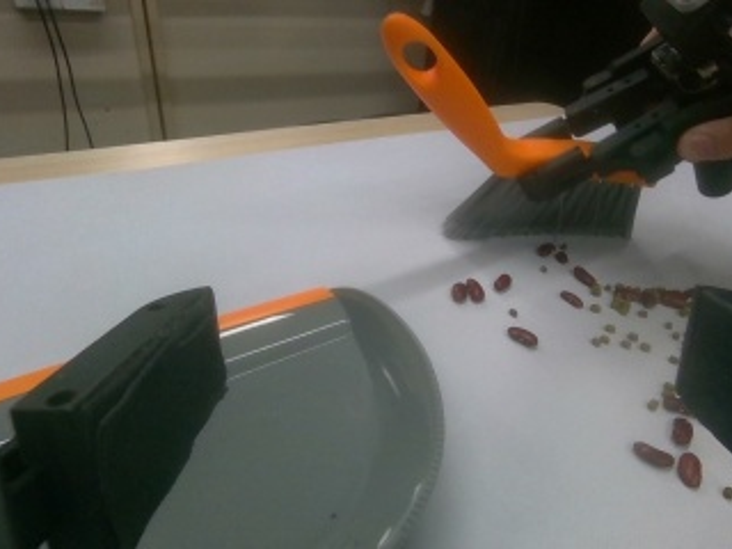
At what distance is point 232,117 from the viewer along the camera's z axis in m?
1.533

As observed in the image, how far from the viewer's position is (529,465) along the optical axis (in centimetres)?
19.5

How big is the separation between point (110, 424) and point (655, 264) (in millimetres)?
354

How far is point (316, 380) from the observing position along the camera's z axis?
22.1 cm

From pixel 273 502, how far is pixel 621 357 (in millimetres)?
185

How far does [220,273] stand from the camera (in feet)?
0.927

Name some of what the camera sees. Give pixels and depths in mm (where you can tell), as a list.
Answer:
- dark bristles [543,211]
- small brush [488,120]: 260 mm

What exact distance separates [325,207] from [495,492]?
0.229 m

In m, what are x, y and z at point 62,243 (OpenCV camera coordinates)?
(-0.172, -0.018, 0.294)

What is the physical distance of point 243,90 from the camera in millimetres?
1506

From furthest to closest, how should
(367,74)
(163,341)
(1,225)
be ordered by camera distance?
(367,74)
(1,225)
(163,341)

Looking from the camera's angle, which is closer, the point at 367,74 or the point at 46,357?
the point at 46,357

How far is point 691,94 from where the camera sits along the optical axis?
0.242 meters

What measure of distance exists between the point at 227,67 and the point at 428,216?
51.05 inches

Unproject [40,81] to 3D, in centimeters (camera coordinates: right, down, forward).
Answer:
(-75.1, -44.7, 119.6)

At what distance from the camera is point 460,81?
0.792 ft

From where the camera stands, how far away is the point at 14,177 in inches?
15.25

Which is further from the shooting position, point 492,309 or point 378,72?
point 378,72
